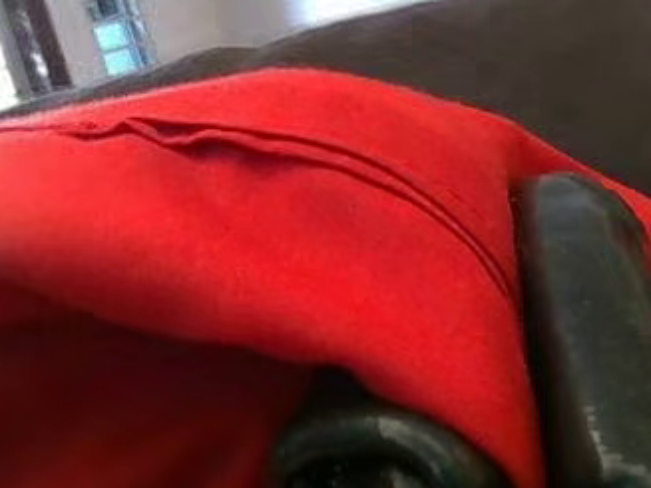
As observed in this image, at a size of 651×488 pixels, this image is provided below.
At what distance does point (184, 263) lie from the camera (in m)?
0.062

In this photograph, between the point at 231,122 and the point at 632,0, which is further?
the point at 632,0

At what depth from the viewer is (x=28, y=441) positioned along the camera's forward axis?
93 millimetres

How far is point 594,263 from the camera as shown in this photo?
65 mm

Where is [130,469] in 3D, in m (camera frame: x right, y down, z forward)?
(-0.020, 0.023, 0.088)

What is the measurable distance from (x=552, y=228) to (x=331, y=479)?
28mm

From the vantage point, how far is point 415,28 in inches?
21.75

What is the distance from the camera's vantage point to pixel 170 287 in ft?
0.204

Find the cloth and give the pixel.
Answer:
(110, 339)

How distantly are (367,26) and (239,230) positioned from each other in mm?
551

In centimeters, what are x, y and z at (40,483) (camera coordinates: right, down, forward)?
(-3.2, 2.7, 9.5)

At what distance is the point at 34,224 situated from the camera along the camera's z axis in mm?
65

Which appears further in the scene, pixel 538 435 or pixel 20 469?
pixel 20 469

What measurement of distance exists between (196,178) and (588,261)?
0.108 ft

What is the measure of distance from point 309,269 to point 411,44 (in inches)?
20.12

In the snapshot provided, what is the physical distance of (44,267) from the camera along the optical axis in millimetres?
65

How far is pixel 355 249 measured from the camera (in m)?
0.062
